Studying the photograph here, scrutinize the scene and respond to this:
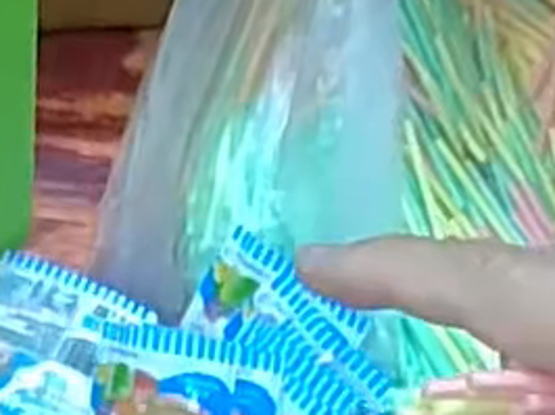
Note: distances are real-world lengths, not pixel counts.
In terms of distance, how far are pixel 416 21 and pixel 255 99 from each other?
0.253 ft

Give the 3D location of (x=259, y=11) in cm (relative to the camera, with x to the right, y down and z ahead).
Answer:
(-0.7, -7.4, 49.4)

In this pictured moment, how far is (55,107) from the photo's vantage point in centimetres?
62.0

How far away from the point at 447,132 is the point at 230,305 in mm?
111

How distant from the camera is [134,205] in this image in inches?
20.94

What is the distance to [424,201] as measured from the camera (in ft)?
1.691

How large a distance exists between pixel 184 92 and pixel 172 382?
116mm

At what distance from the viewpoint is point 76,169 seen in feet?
1.972

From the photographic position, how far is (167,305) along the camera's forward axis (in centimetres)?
53.6

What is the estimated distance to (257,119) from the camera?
0.506 m

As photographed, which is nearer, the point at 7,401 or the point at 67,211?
the point at 7,401

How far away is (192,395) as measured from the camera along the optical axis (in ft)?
1.522

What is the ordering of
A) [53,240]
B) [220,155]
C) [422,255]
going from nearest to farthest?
[422,255]
[220,155]
[53,240]

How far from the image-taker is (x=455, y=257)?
25.7cm

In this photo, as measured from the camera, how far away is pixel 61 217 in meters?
0.585

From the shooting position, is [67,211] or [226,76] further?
[67,211]

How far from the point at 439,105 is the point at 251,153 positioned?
3.06 inches

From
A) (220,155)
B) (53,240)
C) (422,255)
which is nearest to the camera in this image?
(422,255)

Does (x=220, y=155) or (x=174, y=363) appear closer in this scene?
(x=174, y=363)

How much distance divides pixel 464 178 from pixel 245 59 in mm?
99

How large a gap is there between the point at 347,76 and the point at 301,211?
0.183 feet

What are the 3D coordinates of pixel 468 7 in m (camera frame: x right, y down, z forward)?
(0.079, -0.083, 0.549)

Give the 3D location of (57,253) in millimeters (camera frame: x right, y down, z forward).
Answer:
(-98, 20, 573)
